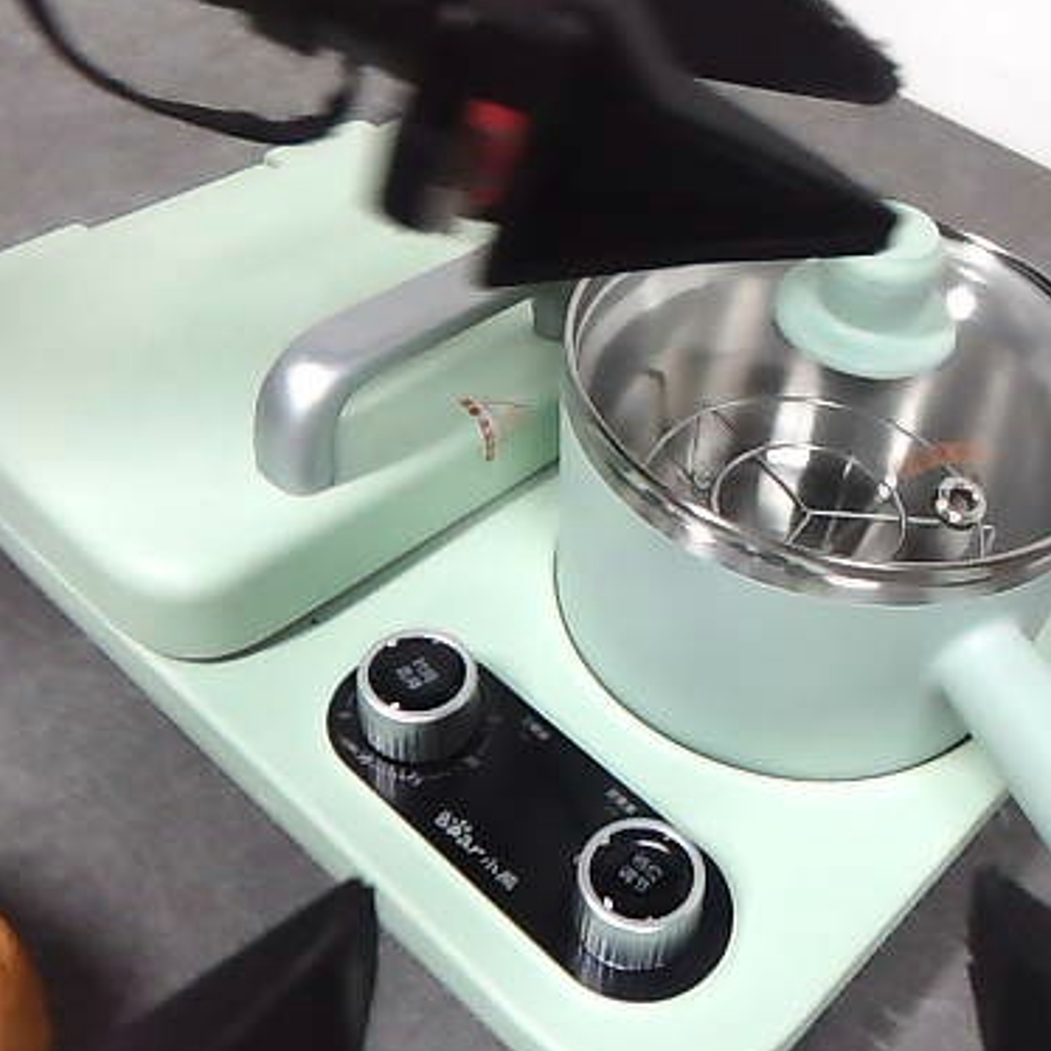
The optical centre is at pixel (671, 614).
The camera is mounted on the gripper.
- Camera-frame coordinates of the knob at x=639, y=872 (x right, y down, z forward), in centimetres?
= (-0.8, 6.5, 31.8)
- where is the lid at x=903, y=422 relative to the camera? answer as x, y, z in centimetres, using x right, y down, z forward.
= (7.1, -5.9, 39.0)
